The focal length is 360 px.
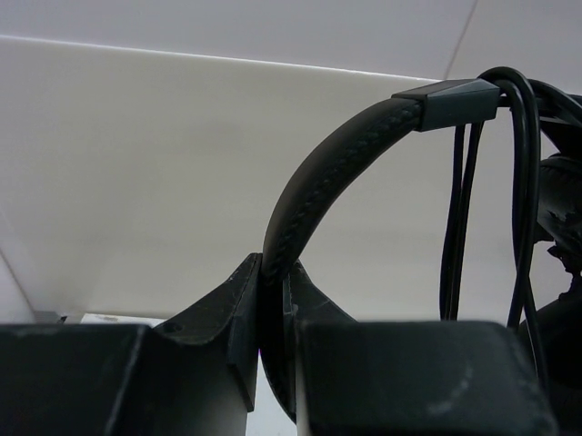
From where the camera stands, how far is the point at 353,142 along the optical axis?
108 mm

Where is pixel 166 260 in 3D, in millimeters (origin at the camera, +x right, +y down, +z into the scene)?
(-231, 68, 648)

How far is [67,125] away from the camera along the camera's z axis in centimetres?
47.9

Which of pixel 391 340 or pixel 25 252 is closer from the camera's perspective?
pixel 391 340

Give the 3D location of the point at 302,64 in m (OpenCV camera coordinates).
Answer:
(0.011, -0.199, 0.445)

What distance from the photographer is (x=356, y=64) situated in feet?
1.466

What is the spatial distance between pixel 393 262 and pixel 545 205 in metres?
0.536

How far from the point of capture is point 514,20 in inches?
16.46

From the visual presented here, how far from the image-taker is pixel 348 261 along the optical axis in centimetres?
66.0

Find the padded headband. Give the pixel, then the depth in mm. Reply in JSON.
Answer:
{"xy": [336, 155], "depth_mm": 108}

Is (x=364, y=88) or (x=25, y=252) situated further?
(x=25, y=252)

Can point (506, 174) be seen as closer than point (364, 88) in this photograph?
No

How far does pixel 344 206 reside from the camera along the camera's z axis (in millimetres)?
574

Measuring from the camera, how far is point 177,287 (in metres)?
0.700

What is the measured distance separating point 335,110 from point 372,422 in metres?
0.474

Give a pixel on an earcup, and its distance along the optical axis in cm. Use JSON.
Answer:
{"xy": [560, 209], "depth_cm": 13.9}

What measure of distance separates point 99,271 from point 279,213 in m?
0.662

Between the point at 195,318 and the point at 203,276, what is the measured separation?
62.3 centimetres

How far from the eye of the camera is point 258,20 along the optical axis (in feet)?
1.354
